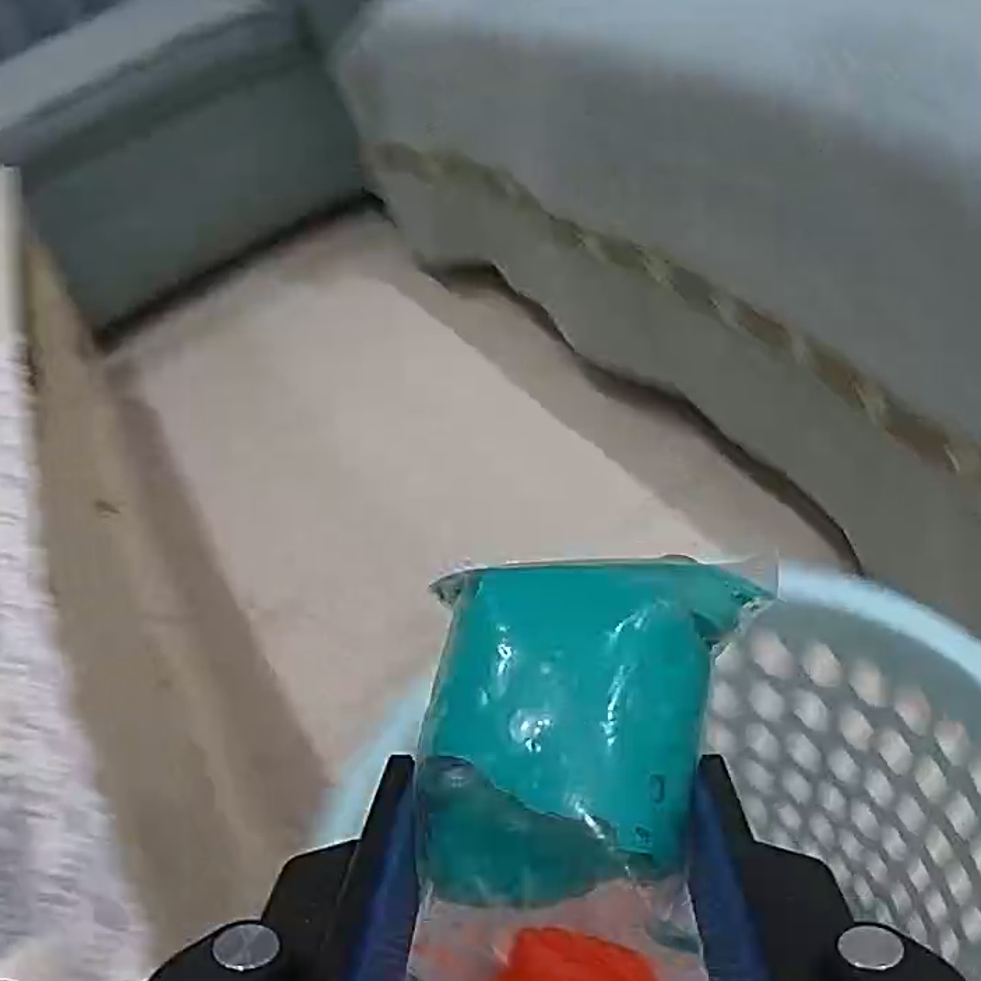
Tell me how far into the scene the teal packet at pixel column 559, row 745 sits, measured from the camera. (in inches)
Its depth is about 4.2 inches.
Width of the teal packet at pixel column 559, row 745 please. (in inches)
That'd be about 1.5 inches.
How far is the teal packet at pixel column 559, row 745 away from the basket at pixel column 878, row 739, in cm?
~26.7 centimetres
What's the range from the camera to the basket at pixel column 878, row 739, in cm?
I'd estimate 33.5 centimetres.
